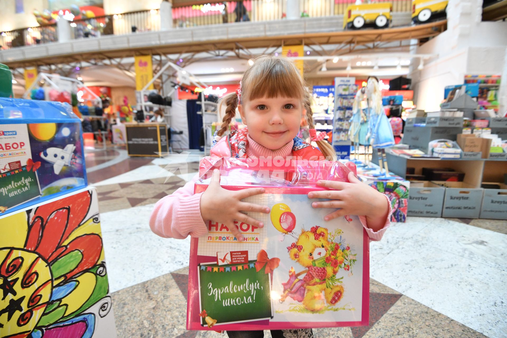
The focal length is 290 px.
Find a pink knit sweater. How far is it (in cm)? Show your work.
Pixel: (188, 204)
Edge pixels: (151, 212), (389, 204)
Apparent span = √((389 − 151)² + (212 − 204)²) = 238 px
Physical span ≈ 51.0 cm
Depth = focal length × physical span / apparent span = 290 × 51.0 / 238 = 62.1 cm
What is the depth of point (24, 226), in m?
0.744
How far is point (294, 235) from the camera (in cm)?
60.0
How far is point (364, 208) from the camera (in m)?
0.583
